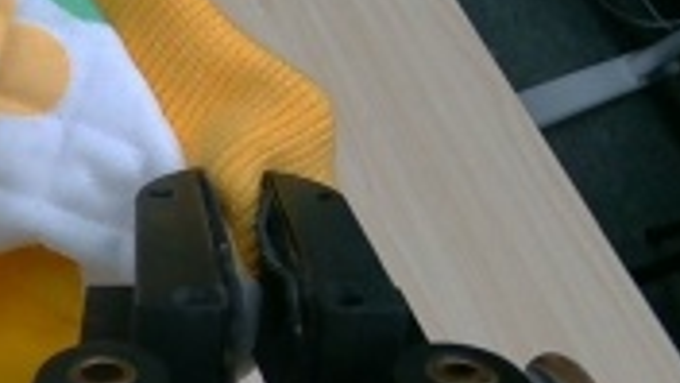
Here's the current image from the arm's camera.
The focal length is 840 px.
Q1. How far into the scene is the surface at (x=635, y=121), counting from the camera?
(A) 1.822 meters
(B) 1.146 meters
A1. A

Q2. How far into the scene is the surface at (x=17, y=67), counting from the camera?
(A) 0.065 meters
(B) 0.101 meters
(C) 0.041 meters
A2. B

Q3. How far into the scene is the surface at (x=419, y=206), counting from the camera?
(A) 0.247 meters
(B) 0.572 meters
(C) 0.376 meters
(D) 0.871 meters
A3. C

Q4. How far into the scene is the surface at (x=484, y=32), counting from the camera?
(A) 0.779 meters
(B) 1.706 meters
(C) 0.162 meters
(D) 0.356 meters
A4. B

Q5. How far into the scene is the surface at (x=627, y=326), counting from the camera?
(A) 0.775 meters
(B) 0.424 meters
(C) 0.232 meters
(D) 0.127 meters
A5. B

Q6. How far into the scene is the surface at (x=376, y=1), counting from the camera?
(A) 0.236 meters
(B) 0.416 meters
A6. B

